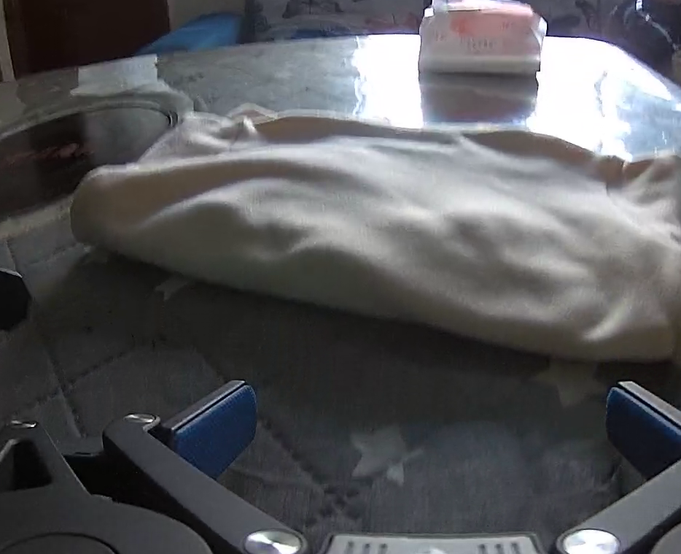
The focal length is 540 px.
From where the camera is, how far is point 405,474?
14.8cm

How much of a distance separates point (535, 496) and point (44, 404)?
17.2 centimetres

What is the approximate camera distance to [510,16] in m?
0.460

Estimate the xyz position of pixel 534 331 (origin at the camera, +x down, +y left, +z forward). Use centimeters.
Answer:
(1.9, -6.4, 17.3)

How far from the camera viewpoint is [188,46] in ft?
4.543

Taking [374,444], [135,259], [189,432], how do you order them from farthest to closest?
[135,259], [374,444], [189,432]

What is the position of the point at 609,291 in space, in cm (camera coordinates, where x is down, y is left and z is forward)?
(0.6, -9.4, 17.4)

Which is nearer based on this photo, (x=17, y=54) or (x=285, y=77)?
(x=285, y=77)

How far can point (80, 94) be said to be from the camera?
0.566m

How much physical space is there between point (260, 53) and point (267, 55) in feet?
0.051

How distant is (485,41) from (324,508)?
456 millimetres

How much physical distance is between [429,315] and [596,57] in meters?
0.528

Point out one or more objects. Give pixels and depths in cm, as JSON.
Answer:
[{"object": "cream garment", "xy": [402, 239], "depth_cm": 20.4}]

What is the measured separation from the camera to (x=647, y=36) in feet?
4.624

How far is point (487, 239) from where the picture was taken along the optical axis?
20.2cm

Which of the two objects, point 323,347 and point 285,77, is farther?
point 285,77

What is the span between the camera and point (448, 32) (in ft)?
1.553

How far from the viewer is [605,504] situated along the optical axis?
0.128 metres
